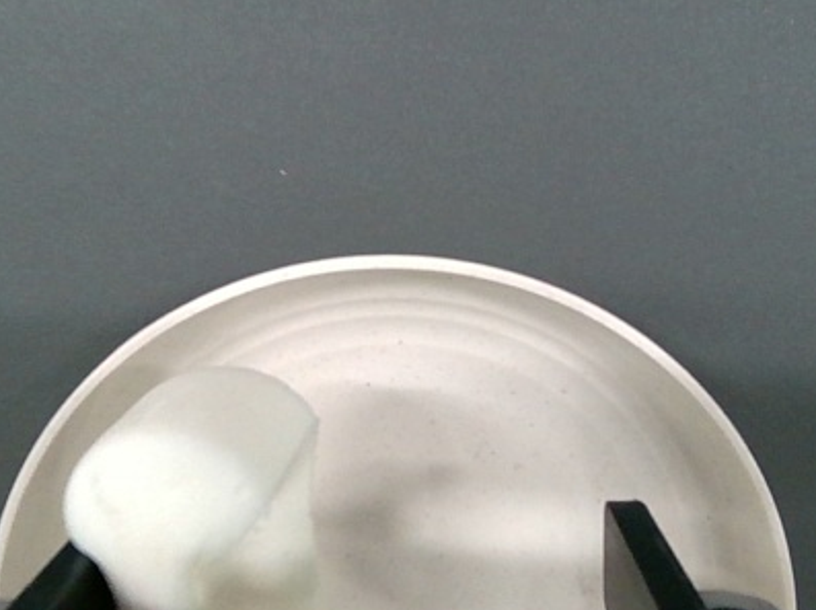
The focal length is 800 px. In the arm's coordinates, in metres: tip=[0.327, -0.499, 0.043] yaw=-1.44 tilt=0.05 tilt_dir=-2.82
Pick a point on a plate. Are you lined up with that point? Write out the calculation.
Plate: pixel (584, 368)
Spot straight below the gripper: (385, 462)
Gap right in the picture ≈ 0.053 m
Gap up in the picture ≈ 0.025 m
Picture right, in the arm's axes = (cos(yaw), sin(yaw)) = (cos(-1.44), sin(-1.44)) = (0.130, -0.991)
Picture up, in the arm's axes = (-sin(yaw), cos(yaw)) = (0.991, 0.130)
Move = gap right * picture right + gap up * picture up = 0.053 * (0.130, -0.991) + 0.025 * (0.991, 0.130) = (0.032, -0.049) m
Target = tip + move = (0.327, -0.499) + (0.032, -0.049) = (0.359, -0.548) m
Distance to move = sqrt(0.032^2 + (-0.049)^2) = 0.059 m
Lined up (within 0.02 m)? 0.059 >= 0.02, so no
